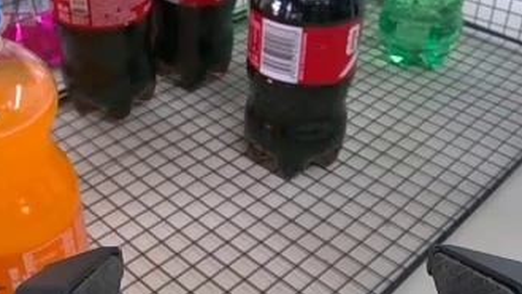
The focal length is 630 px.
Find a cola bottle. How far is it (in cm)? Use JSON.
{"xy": [302, 19], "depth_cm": 30.8}
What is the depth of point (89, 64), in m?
0.38
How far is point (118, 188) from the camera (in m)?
0.37
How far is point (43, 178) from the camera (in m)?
0.23
